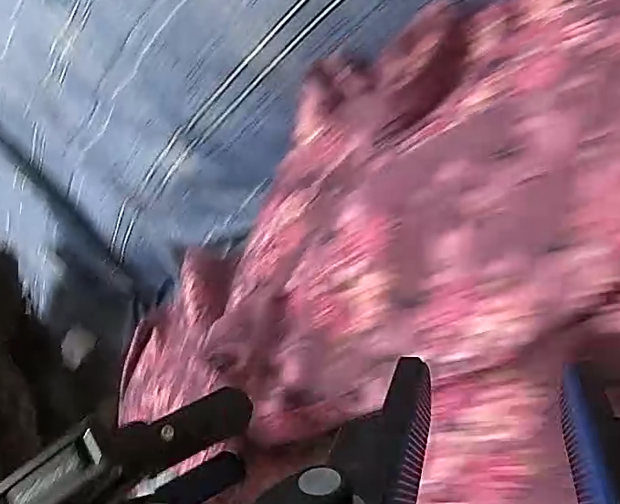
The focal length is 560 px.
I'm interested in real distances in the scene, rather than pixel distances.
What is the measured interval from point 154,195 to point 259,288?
0.26 m

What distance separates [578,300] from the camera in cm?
12.8

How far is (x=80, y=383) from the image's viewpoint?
566mm

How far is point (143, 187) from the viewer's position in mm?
537

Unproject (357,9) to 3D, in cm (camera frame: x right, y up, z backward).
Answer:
(2.4, 15.3, -33.4)

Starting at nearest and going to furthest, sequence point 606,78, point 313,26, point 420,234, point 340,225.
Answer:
point 606,78
point 420,234
point 340,225
point 313,26

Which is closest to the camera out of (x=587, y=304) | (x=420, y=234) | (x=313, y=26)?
(x=587, y=304)

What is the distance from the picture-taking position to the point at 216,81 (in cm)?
42.1

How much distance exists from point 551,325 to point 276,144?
331 millimetres

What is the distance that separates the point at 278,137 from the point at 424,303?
0.28 m

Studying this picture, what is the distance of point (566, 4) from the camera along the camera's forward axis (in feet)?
0.70

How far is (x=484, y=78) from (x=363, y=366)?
0.14m

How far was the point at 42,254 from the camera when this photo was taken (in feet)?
2.13

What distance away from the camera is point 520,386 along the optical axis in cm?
13.3

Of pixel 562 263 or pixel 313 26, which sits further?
pixel 313 26

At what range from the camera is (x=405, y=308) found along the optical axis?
18.8 centimetres

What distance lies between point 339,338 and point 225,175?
29.1 centimetres

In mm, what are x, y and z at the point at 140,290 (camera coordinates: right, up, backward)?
(-201, -45, -636)

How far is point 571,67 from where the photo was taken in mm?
185

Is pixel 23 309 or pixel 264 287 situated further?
pixel 23 309

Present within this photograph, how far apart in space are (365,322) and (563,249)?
0.09m

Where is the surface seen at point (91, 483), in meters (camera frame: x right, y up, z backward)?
(-0.093, -0.089, -0.200)

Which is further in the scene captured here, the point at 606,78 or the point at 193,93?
the point at 193,93
